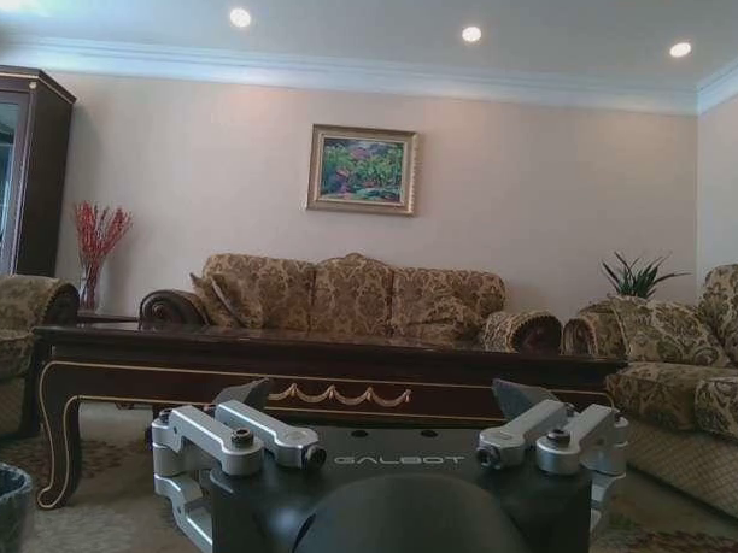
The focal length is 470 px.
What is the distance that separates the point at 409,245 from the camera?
11.194 ft

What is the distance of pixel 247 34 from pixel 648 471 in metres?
3.39

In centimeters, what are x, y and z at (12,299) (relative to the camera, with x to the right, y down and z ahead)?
(-143.5, 9.2, 185.3)

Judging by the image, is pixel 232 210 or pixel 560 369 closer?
pixel 560 369

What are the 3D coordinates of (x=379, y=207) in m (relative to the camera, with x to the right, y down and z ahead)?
(0.073, -0.496, 3.416)

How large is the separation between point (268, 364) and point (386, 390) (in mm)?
338

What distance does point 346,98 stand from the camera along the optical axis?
3.50m

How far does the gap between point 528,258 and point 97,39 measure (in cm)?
350.6

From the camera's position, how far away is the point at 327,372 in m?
1.31

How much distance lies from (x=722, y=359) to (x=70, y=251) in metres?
3.87

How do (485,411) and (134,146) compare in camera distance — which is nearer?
(485,411)

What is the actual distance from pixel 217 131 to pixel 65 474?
2.70m

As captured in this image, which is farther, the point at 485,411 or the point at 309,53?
the point at 309,53

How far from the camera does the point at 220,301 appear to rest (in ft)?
8.44

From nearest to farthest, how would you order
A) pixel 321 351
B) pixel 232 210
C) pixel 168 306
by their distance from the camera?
pixel 321 351
pixel 168 306
pixel 232 210

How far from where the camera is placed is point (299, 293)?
9.956 feet

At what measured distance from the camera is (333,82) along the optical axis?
137.41 inches

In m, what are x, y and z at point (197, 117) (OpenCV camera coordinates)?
(-1.258, -1.167, 3.422)

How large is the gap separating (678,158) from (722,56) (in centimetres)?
70.1

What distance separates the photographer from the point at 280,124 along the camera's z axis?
135.78 inches

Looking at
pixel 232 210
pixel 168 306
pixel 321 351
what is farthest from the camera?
pixel 232 210

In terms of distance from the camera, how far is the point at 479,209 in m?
3.46

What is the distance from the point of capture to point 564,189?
11.512 ft
